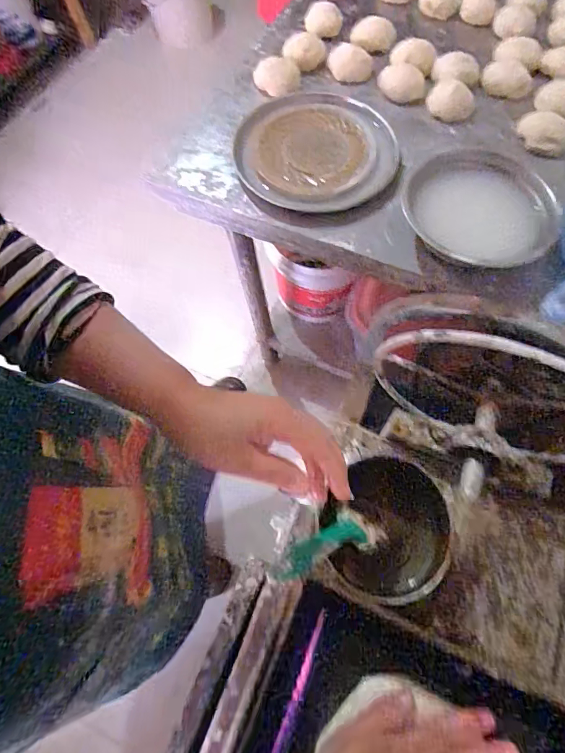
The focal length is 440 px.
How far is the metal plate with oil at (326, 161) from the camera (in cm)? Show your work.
Edges: (233, 153), (400, 153)
True size ~ 25.4 cm
Size in pixels = 400 - 233 = 167 px
Depth = focal length * true size / size in pixels = 440 * 25.4 / 167 = 66.9 cm
